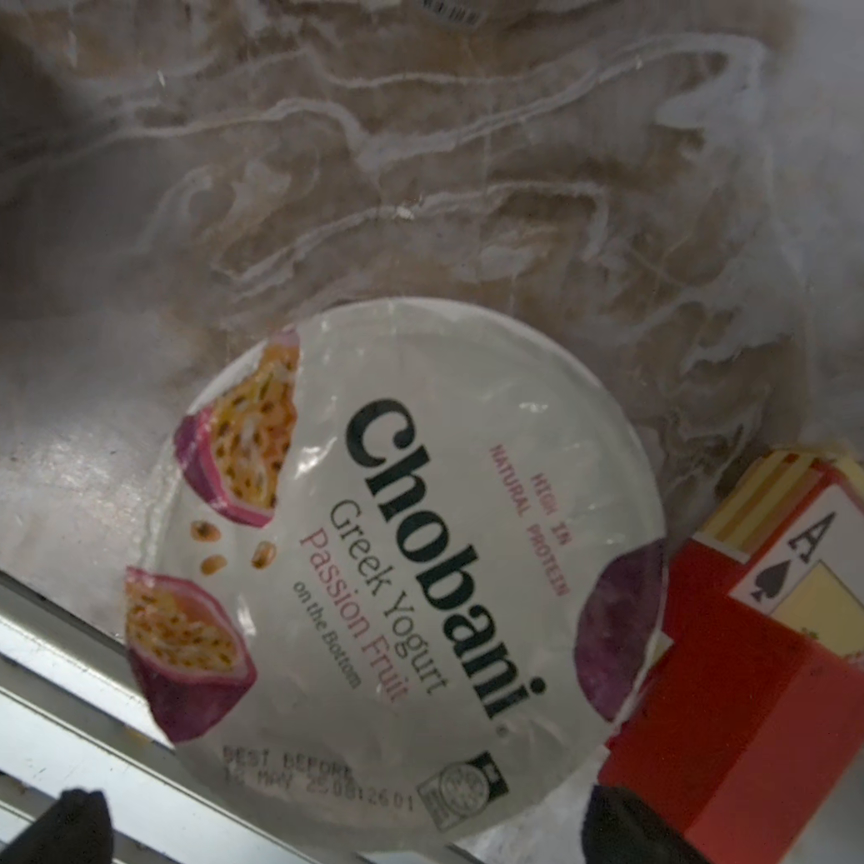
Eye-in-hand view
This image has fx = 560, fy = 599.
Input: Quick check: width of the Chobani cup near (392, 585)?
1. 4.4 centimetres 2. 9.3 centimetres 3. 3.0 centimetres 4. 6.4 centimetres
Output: 2. 9.3 centimetres
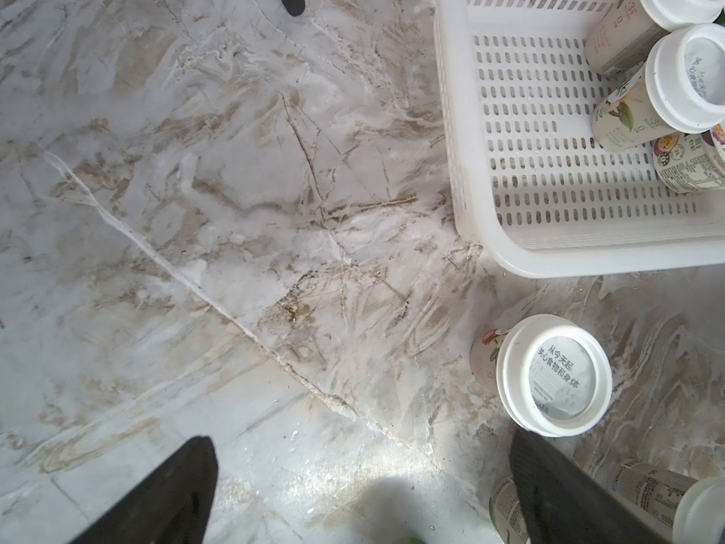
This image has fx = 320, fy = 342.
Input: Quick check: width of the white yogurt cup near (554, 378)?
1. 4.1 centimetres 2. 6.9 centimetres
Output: 2. 6.9 centimetres
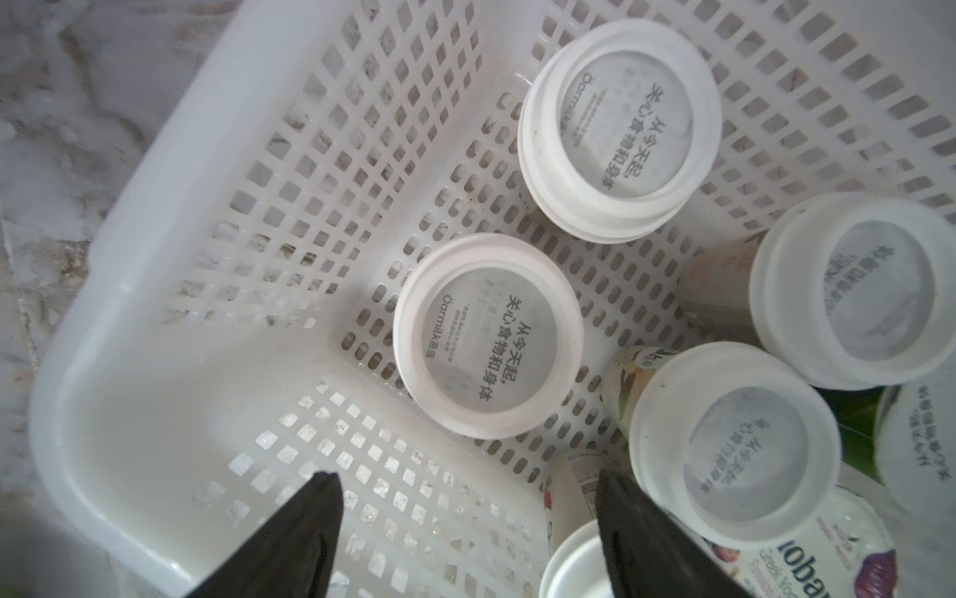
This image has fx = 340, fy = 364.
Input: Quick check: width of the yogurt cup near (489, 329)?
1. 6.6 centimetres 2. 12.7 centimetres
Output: 1. 6.6 centimetres
